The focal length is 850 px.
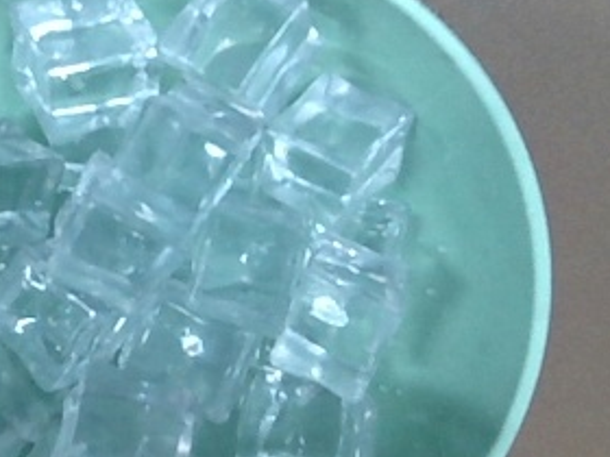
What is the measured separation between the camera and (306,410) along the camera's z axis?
166 millimetres

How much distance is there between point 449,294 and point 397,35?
5.2 cm

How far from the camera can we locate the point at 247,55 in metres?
0.153

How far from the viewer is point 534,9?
0.648ft

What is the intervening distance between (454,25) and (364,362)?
81 mm

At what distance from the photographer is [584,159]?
0.677 ft

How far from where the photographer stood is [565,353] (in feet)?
0.709

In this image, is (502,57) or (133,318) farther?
(502,57)

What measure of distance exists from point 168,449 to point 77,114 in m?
0.067

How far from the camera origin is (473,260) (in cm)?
16.2

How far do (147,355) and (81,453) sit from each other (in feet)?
0.075

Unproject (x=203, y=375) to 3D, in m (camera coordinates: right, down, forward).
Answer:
(-0.020, 0.028, 0.163)

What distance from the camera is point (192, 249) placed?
0.525 feet

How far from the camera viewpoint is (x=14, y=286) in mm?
158

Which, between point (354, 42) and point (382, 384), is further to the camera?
point (382, 384)

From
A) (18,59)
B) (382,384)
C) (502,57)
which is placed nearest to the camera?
(18,59)

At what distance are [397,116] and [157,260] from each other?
0.052 meters

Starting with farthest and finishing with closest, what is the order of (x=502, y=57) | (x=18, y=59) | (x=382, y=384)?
(x=502, y=57)
(x=382, y=384)
(x=18, y=59)

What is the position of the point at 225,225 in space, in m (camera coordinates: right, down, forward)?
(-0.015, -0.001, 0.160)

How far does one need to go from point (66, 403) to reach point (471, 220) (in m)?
0.084

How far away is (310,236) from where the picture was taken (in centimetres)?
16.3

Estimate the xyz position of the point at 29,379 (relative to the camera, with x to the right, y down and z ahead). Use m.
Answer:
(-0.053, 0.029, 0.158)
